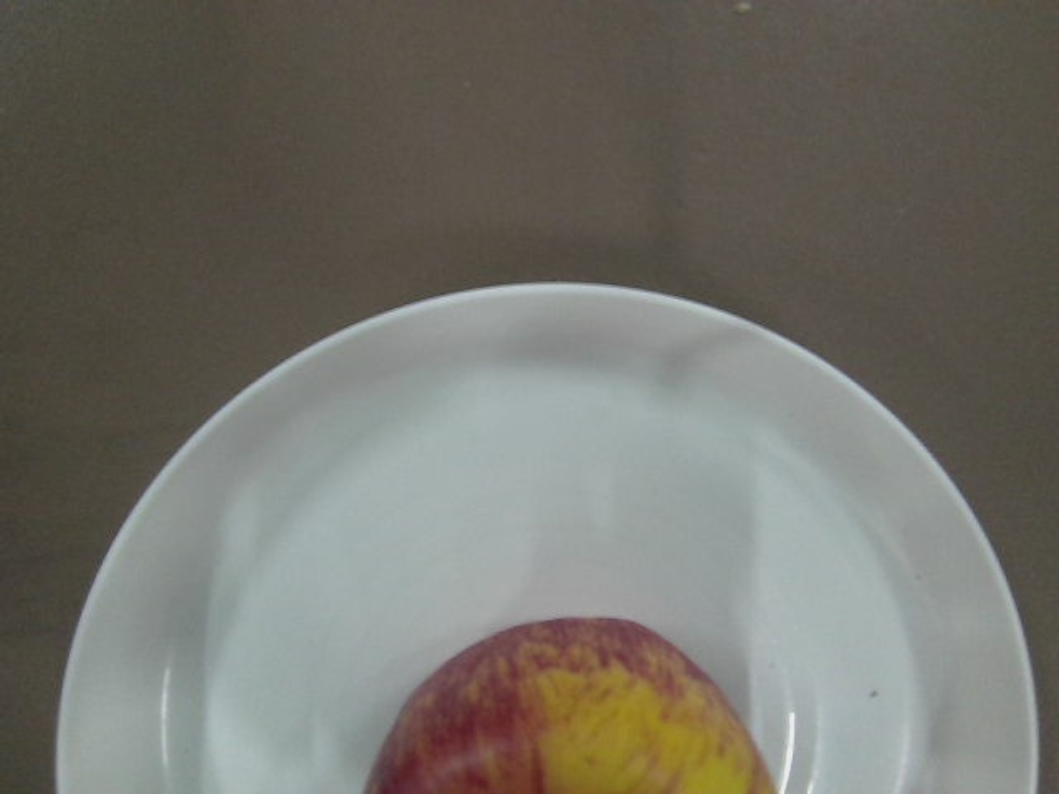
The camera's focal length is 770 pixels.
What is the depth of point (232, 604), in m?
0.15
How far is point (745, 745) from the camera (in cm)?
13.0
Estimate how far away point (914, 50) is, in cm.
15.7
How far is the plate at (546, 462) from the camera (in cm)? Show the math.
Physical size ≈ 15.9 cm
Edges: (116, 539), (985, 539)
Apparent size = 985 - 116 = 869 px
Depth = focal length × physical size / apparent size = 770 × 15.9 / 869 = 14.1 cm
